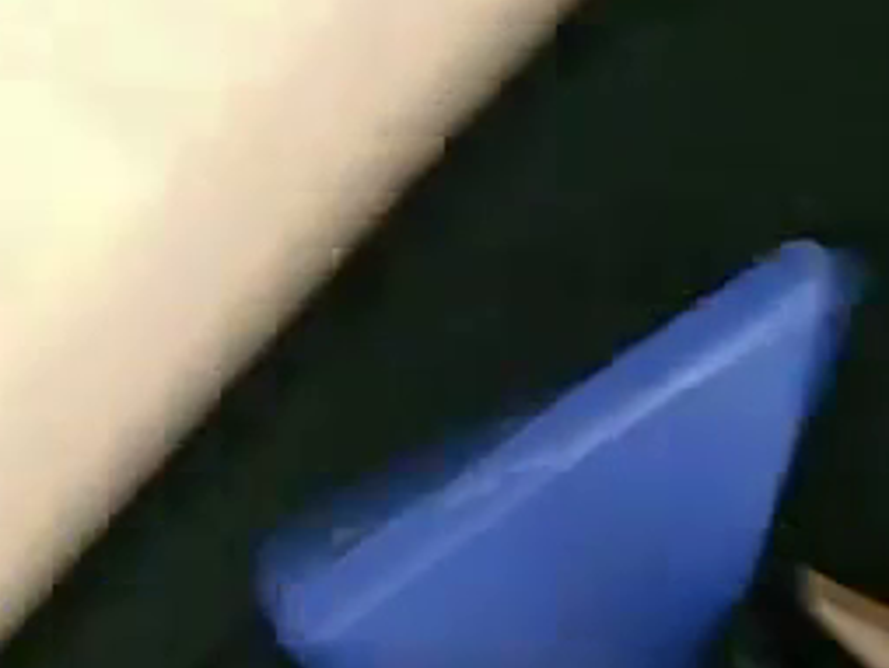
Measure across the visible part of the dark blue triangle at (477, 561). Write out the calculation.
Physical span ≈ 3.0 cm
Edges: (321, 514), (716, 635)
Span in pixels = √((716 − 321)² + (635 − 514)²) = 413 px
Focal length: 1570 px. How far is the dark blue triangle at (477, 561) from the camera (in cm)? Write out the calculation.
Depth = focal length × physical span / span in pixels = 1570 × 3.0 / 413 = 11.4 cm
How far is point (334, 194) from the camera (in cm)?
10.6
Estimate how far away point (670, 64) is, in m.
0.106
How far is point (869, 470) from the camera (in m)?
0.117
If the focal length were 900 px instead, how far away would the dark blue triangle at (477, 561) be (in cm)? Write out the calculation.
Depth = focal length × physical span / span in pixels = 900 × 3.0 / 413 = 6.5 cm
